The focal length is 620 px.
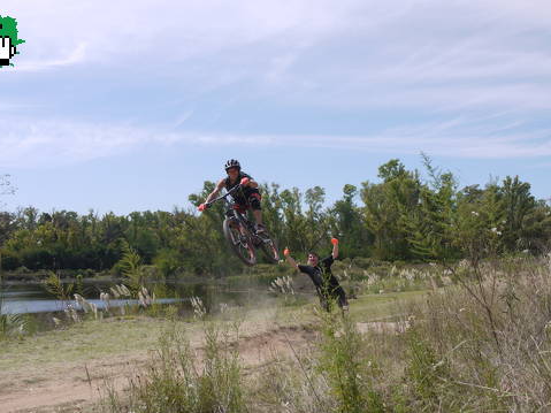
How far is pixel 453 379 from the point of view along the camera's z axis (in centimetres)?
506

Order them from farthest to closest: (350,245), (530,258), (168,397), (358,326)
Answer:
(350,245) → (358,326) → (530,258) → (168,397)

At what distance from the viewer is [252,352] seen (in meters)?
9.27

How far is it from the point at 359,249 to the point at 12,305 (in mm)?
26390

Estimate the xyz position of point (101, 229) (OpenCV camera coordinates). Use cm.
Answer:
(-2150, 285, 7639)

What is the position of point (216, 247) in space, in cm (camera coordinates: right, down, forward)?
(-431, 304, 4532)

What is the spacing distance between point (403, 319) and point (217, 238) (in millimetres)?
36277

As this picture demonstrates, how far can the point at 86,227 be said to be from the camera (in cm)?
7627

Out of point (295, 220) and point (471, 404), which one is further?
point (295, 220)

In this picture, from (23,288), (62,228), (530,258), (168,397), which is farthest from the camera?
(62,228)

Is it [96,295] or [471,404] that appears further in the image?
[96,295]

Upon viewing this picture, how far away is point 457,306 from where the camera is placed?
7541mm

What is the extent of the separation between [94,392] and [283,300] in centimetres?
996

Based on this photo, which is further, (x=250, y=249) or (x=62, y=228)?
(x=62, y=228)

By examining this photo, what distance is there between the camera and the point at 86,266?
58.9m

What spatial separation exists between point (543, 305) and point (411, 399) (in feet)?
6.21

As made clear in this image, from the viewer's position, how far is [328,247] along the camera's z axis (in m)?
39.4

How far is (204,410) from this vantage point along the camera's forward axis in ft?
19.0

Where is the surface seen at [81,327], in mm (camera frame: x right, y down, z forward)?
(-3757, 2335, 11925)

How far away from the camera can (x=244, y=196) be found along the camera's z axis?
10219mm

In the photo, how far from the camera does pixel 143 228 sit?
65.9 meters

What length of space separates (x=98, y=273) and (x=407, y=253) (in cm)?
3322

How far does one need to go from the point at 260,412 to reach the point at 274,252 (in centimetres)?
511
